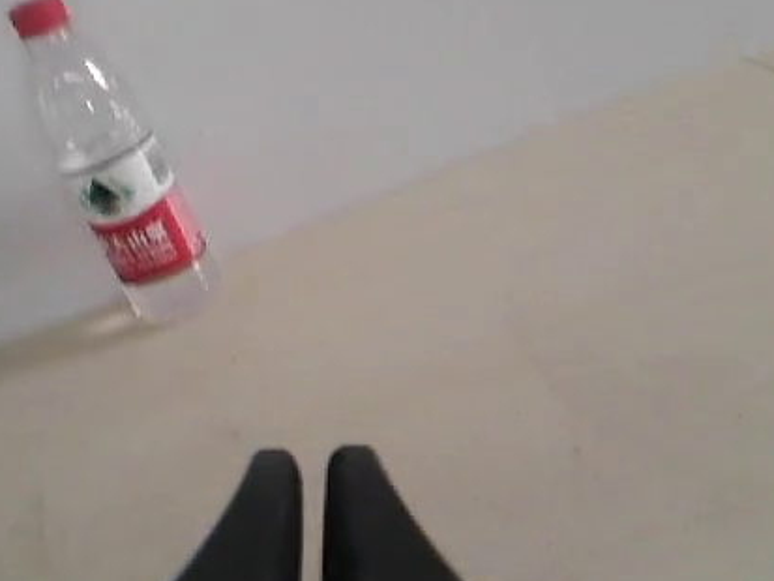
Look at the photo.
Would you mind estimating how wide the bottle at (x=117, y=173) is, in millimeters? roughly 61 mm
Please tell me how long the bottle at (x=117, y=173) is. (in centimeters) Around 22.1 cm long.
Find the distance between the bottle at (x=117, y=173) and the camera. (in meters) 0.567 m or so.
